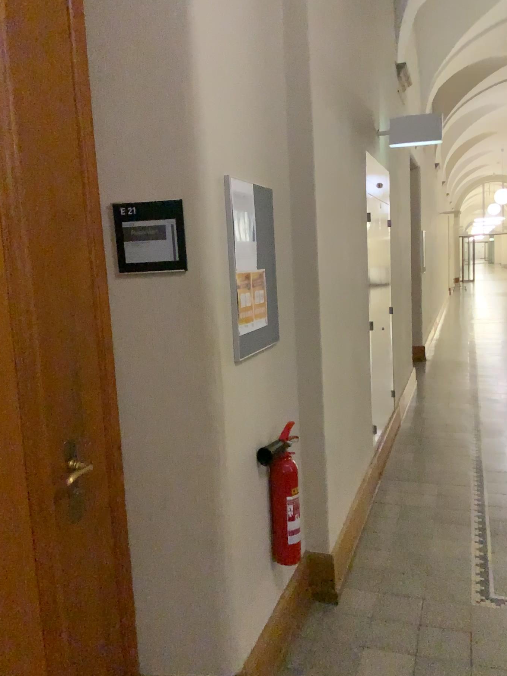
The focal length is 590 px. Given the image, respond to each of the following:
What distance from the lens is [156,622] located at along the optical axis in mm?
1940

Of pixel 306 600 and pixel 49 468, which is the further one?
pixel 306 600

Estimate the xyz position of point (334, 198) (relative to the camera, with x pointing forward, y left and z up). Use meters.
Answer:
(2.97, -0.41, 0.70)

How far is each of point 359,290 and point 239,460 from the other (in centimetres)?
171

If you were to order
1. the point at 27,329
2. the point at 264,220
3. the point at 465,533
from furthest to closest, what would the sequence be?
the point at 465,533
the point at 264,220
the point at 27,329

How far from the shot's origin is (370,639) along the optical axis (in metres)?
2.40

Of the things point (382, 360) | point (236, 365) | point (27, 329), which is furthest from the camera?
point (382, 360)

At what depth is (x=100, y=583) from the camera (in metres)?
1.77

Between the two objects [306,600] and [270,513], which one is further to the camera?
[306,600]

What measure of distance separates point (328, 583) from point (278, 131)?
201cm

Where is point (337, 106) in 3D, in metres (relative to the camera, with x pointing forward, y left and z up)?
(3.10, -0.44, 1.22)

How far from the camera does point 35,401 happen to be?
148 centimetres

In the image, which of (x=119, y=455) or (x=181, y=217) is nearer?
(x=181, y=217)

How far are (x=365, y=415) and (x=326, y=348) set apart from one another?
1.04 metres

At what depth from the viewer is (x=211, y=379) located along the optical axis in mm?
1808

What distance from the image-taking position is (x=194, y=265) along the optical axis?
1785mm

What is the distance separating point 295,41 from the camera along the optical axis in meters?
2.43

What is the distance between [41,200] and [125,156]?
1.10ft

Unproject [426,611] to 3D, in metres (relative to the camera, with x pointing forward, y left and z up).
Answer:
(2.56, -0.74, -1.17)

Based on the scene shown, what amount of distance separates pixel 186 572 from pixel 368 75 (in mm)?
3270

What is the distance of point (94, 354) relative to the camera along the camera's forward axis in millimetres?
1776

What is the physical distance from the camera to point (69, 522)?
5.32 ft

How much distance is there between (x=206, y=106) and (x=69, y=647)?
62.3 inches
